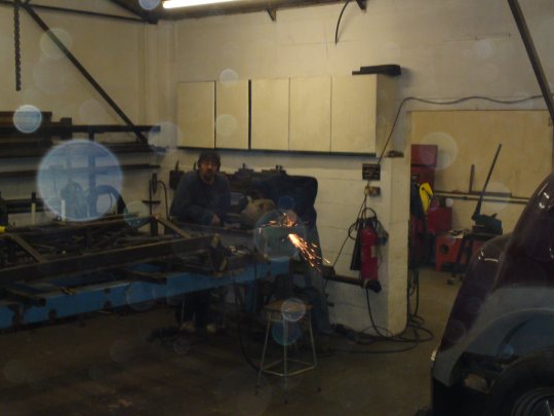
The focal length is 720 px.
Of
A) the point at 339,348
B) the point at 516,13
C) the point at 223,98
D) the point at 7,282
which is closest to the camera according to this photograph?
the point at 7,282

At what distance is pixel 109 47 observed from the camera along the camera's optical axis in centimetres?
819

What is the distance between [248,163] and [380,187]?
1638 mm

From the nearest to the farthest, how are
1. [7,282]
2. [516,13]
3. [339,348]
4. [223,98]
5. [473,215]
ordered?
[7,282]
[516,13]
[339,348]
[223,98]
[473,215]

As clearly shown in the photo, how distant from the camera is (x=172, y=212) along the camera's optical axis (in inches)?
262

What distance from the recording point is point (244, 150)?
7457 millimetres

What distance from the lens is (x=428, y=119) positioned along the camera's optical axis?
10.9m

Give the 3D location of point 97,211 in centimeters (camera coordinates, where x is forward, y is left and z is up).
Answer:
(784, 195, -3)

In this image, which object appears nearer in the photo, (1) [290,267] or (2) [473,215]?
(1) [290,267]

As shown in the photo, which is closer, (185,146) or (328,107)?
(328,107)

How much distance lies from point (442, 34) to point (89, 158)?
3.97m

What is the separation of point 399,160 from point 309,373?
2.10 meters

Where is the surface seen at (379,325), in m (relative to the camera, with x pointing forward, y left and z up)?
(6.59, -0.94, -1.08)

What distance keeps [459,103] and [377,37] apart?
3.38ft

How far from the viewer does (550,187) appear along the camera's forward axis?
330 centimetres

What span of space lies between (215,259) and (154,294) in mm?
533

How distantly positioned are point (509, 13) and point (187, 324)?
12.7 feet

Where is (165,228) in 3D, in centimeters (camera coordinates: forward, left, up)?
(586, 91, -17)

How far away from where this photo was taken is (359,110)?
6392 mm

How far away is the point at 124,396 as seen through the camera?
17.2 ft

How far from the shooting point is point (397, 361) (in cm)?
604

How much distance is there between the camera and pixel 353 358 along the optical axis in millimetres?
6078

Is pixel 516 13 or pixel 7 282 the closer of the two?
pixel 7 282
